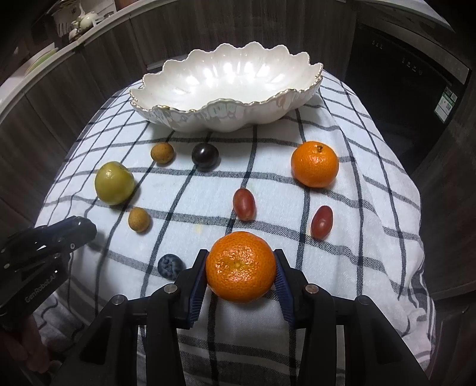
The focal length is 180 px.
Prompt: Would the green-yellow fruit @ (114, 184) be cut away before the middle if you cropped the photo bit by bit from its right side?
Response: no

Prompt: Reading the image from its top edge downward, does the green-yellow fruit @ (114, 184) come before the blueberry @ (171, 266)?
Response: yes

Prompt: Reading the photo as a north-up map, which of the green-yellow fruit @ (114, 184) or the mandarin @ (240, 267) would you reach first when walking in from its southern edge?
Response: the mandarin

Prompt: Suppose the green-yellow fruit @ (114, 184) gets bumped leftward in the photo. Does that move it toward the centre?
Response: no

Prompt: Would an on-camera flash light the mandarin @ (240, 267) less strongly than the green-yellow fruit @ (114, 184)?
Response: no

